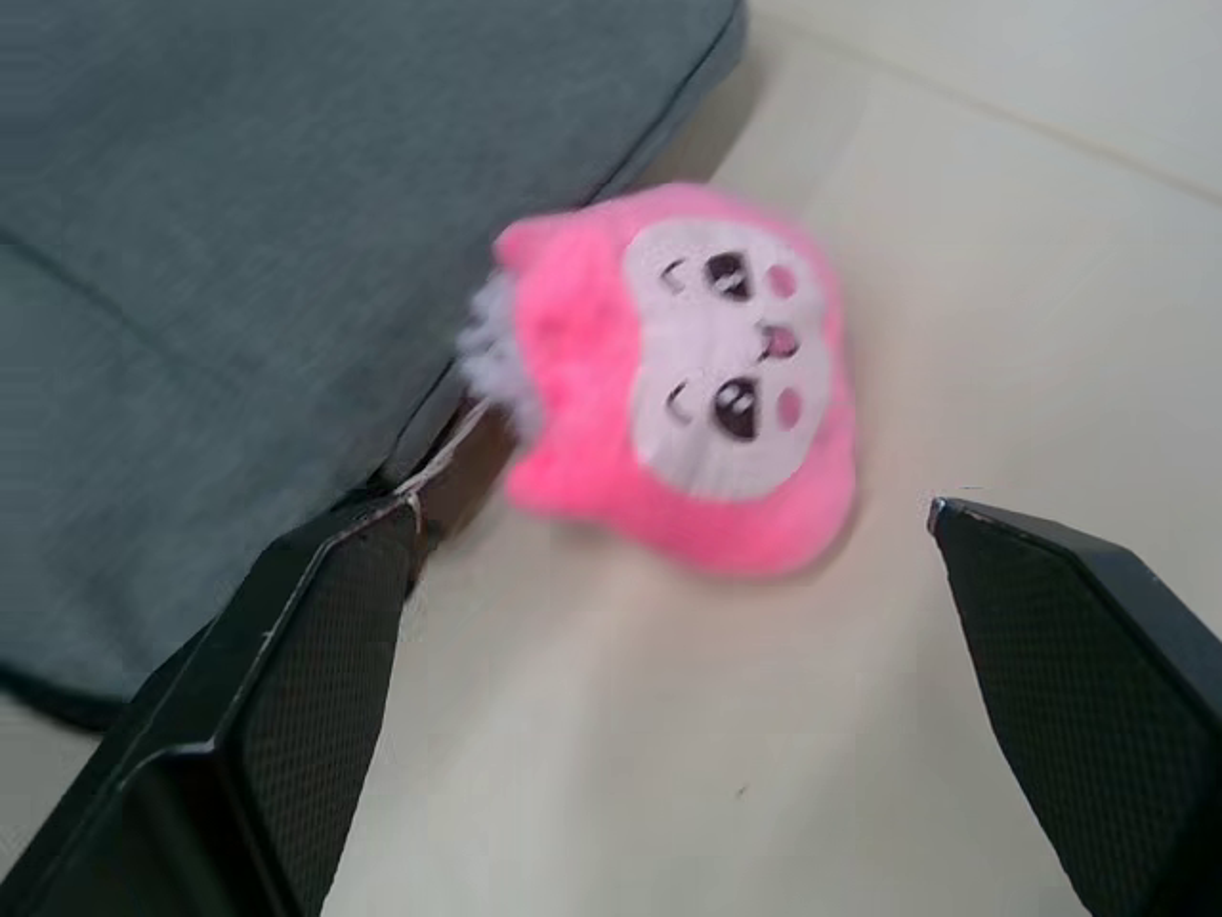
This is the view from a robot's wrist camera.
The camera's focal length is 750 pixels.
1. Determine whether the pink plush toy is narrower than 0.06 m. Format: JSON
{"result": false}
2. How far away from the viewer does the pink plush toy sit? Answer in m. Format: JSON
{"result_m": 0.152}
